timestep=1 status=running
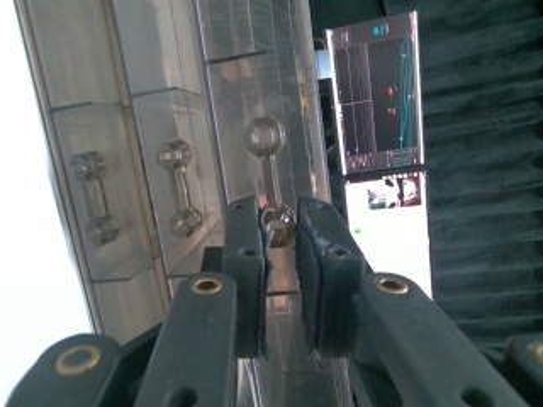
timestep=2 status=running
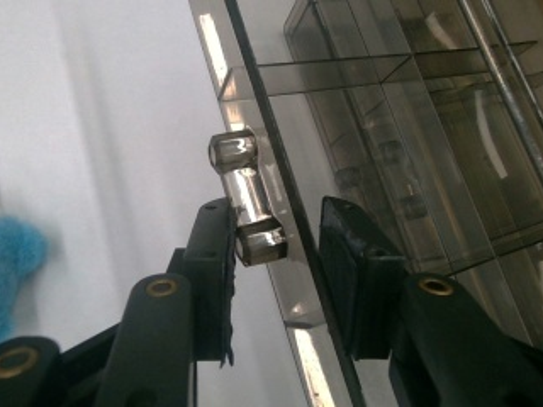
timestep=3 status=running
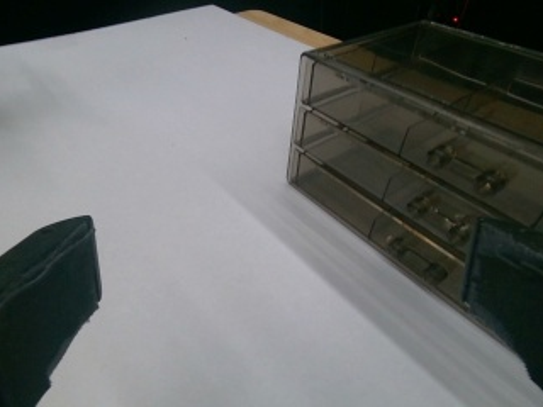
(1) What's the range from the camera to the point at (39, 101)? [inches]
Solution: 15.0 in
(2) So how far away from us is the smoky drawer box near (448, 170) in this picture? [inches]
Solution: 7.6 in
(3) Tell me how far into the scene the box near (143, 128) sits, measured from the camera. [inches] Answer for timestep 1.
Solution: 5.2 in
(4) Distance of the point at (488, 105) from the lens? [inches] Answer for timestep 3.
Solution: 11.1 in
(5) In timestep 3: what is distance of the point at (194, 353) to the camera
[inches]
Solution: 7.6 in
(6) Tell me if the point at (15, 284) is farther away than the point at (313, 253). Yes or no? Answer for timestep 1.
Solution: Yes
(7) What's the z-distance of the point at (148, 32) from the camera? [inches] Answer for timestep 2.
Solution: 7.9 in
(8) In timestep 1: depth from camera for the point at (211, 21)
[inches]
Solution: 4.1 in
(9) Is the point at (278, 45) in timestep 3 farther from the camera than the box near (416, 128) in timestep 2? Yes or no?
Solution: Yes
